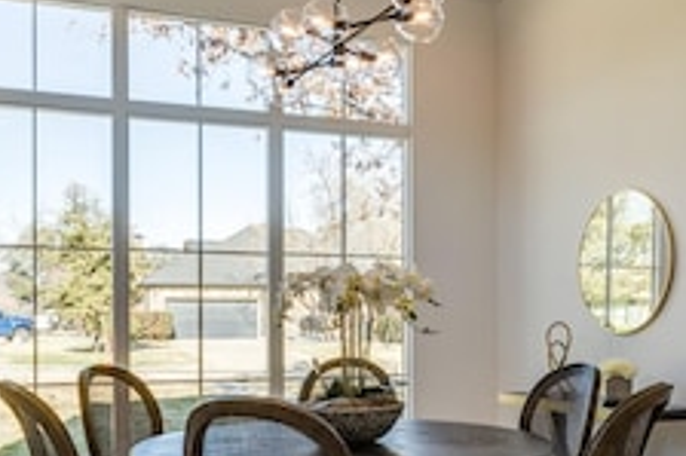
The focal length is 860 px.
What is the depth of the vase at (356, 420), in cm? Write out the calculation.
Opposite edges: (311, 411), (403, 402)
Real span: about 28.8 cm
Span in pixels = sqrt((403 - 311)^2 + (411 - 402)^2) = 92 px
Distance from the camera = focal length * real span / span in pixels = 860 * 28.8 / 92 = 269.2 cm
